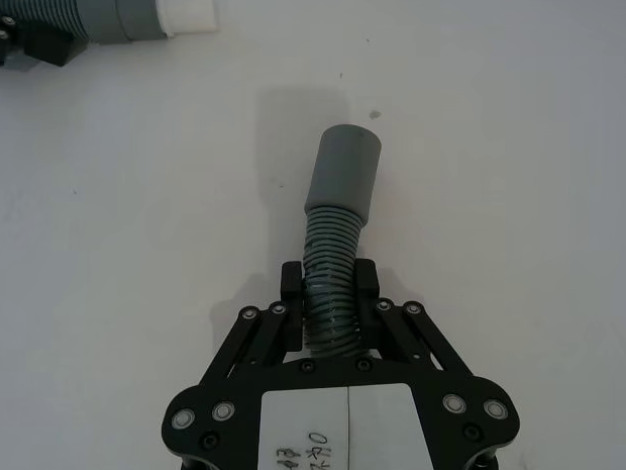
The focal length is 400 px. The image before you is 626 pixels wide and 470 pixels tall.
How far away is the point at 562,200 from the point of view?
0.560 feet

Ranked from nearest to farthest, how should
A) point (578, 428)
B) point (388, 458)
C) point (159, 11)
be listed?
point (388, 458) → point (578, 428) → point (159, 11)

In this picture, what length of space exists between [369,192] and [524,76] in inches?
3.65

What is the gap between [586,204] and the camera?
0.170 m

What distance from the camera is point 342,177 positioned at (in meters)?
0.167

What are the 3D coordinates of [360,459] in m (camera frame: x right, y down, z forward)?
(0.011, 0.052, 0.091)

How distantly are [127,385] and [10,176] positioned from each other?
11.7cm

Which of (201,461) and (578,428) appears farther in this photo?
(578,428)

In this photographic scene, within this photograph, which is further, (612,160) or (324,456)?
(612,160)

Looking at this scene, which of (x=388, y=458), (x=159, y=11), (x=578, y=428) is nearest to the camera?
(x=388, y=458)

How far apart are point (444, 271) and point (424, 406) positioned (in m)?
0.075

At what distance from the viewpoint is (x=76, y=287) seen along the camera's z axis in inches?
6.86

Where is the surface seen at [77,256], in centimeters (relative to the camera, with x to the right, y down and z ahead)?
(-10.6, 1.0, 17.7)

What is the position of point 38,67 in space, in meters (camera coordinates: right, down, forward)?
(-0.141, -0.086, 0.201)

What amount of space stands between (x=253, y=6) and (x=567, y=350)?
21.0 cm

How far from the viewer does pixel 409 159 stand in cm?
17.8

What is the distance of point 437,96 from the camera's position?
0.600 feet

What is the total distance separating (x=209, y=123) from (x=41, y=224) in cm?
9.1

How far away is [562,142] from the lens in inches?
6.93

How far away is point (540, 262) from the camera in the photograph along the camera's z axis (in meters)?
0.165

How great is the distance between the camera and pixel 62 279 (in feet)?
0.576

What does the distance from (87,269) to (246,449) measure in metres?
0.124

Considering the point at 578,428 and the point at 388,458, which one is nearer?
the point at 388,458
